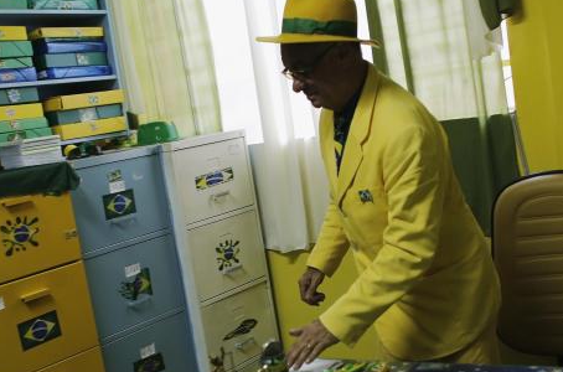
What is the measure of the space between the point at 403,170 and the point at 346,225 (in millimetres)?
329

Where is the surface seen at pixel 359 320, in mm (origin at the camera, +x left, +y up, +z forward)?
(-187, -324, 1904)

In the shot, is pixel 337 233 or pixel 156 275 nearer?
pixel 337 233

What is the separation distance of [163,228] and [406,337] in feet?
5.19

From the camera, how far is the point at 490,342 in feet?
7.14

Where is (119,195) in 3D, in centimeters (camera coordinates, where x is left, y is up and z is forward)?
(66, -4, 332)

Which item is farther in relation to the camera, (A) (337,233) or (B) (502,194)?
(B) (502,194)

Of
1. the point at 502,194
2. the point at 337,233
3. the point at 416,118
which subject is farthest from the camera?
the point at 502,194

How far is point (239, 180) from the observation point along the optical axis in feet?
12.4

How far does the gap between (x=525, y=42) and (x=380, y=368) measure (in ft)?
5.39

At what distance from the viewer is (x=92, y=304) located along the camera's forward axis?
316 centimetres

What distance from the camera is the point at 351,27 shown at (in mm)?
2094

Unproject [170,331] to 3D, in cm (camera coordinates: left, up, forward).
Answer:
(48, -63, 347)

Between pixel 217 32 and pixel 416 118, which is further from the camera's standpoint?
pixel 217 32

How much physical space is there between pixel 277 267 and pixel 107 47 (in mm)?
1344

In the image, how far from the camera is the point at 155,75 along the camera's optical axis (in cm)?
412

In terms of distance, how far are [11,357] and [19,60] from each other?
4.52ft

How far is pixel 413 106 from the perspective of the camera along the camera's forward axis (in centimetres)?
208

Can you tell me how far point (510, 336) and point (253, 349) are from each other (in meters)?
1.36

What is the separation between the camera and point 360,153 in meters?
2.10

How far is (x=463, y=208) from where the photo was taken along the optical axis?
217 cm

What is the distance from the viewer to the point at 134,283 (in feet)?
11.0

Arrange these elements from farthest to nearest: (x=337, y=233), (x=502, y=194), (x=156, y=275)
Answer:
(x=156, y=275) → (x=502, y=194) → (x=337, y=233)
